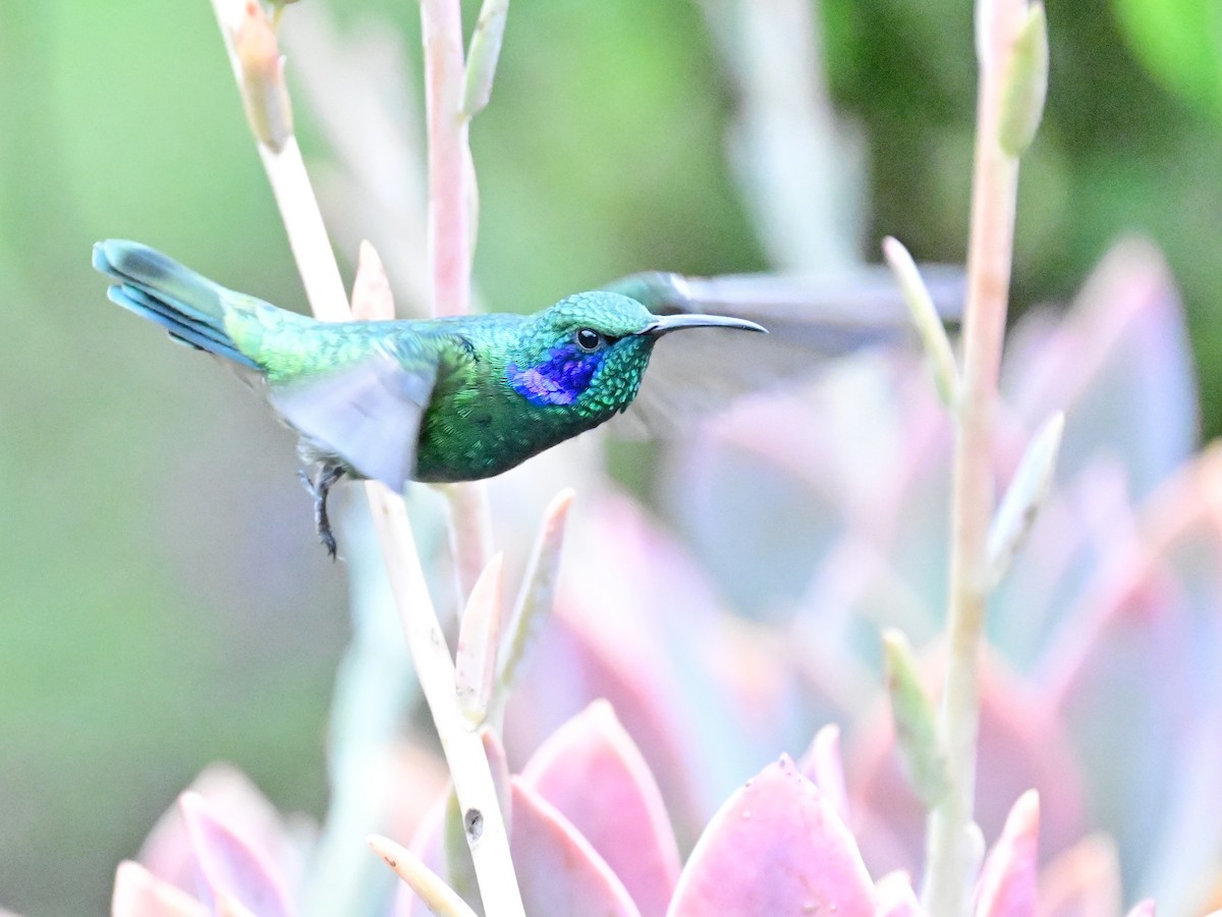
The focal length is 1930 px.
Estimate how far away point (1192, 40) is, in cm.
42.4
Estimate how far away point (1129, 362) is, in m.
0.403
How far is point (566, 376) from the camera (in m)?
0.300
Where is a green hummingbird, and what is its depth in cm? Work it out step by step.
Pixel: (410, 372)
Endpoints: (108, 293), (763, 328)
Apparent size = sqrt((763 - 108)^2 + (328 - 293)^2) = 656 px
Actual size ≈ 10.2 cm
Depth = focal length * actual size / apparent size = 1930 * 10.2 / 656 = 30.0 cm
